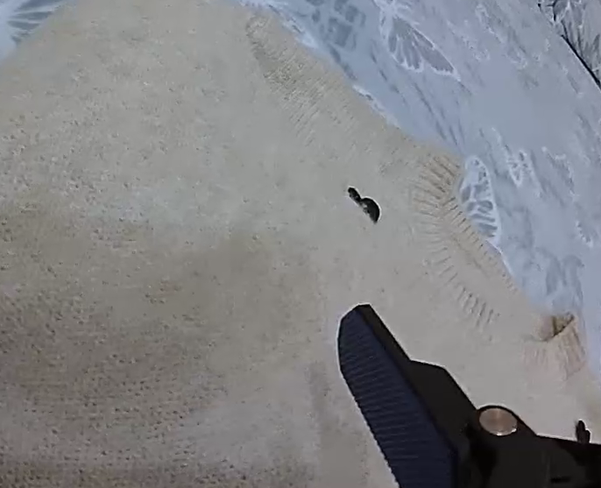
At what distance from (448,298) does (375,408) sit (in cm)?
15.3

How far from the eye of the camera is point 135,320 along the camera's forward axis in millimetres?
128

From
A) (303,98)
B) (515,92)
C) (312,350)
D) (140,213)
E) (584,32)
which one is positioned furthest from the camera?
(584,32)

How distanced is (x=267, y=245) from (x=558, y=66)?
87.3 centimetres

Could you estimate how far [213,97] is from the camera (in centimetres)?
18.3

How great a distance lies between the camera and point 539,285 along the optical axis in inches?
14.02

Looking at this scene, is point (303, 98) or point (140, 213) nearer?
point (140, 213)

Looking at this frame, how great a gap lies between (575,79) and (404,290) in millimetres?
894

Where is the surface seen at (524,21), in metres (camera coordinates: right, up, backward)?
(0.416, 0.358, -0.834)

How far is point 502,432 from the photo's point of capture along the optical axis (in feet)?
0.268

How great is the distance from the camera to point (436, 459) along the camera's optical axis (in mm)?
83

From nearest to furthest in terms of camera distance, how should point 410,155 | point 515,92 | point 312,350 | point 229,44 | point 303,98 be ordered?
point 312,350, point 229,44, point 303,98, point 410,155, point 515,92

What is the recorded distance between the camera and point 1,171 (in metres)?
0.118

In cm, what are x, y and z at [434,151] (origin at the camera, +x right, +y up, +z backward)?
(7.2, 4.6, -27.6)

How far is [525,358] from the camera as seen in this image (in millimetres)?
283

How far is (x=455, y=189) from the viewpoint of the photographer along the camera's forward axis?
0.909ft

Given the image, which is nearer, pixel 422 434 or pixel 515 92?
pixel 422 434

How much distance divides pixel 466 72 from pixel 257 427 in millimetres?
407

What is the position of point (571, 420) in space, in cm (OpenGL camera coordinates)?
(17.7, -11.3, -29.8)

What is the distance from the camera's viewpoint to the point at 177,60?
0.582 feet

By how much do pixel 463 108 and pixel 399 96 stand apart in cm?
9.7

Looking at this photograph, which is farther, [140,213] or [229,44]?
[229,44]
